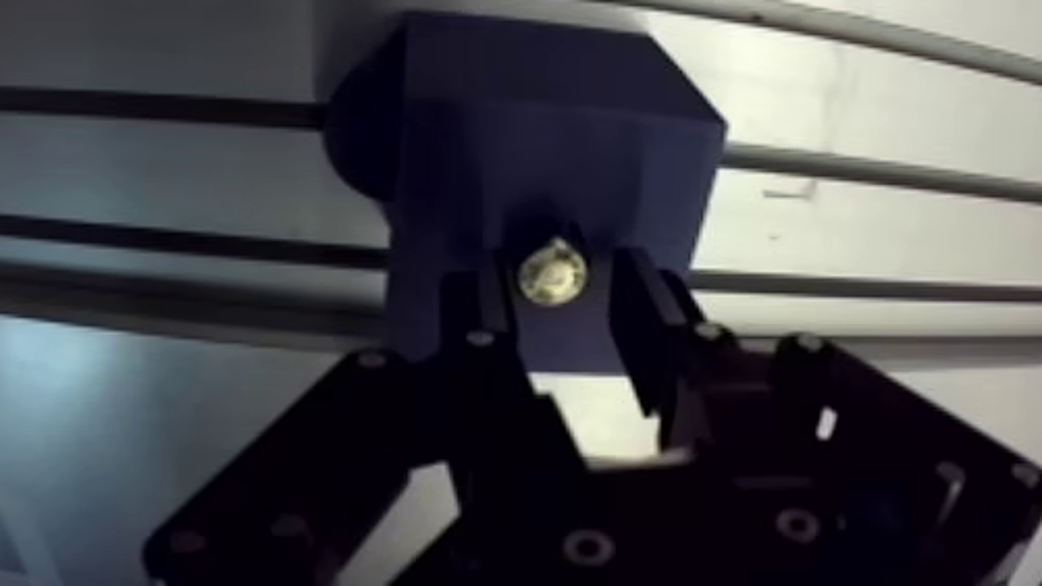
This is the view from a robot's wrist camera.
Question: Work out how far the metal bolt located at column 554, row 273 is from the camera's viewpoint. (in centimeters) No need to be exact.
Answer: From the viewpoint of this photo, the metal bolt located at column 554, row 273 is 18 centimeters away.

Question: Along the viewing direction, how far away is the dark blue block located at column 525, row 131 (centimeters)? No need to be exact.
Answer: Along the camera's viewing axis, the dark blue block located at column 525, row 131 is 17 centimeters out.

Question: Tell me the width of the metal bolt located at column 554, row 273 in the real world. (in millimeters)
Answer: From the image, the width of the metal bolt located at column 554, row 273 is estimated at 16 millimeters.

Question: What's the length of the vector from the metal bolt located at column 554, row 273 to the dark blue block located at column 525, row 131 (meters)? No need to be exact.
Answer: A string stretched from the metal bolt located at column 554, row 273 to the dark blue block located at column 525, row 131 would measure 0.03 meters.

